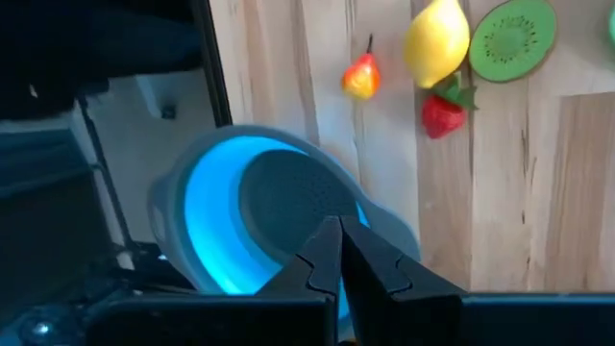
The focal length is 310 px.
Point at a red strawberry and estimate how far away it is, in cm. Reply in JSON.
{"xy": [443, 113], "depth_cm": 22.3}
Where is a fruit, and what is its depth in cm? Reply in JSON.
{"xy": [513, 39], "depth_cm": 19.3}
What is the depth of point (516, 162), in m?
0.241
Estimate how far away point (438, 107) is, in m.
0.225
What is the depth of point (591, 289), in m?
0.248
